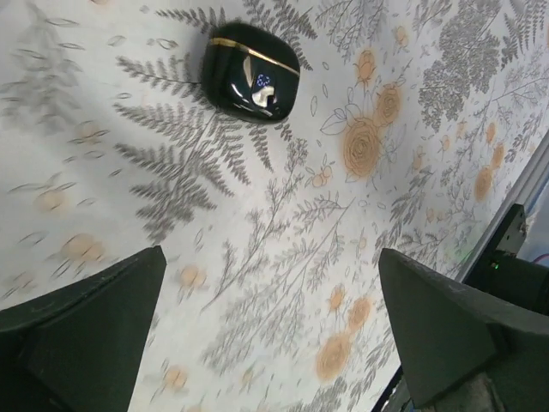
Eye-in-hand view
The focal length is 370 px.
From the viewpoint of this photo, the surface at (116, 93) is 0.163 m away.
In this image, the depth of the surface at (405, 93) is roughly 0.290 m.
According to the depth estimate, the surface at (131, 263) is 0.121 m from the camera.
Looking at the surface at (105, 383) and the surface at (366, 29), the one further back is the surface at (366, 29).
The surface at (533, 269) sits 0.413 m from the camera.
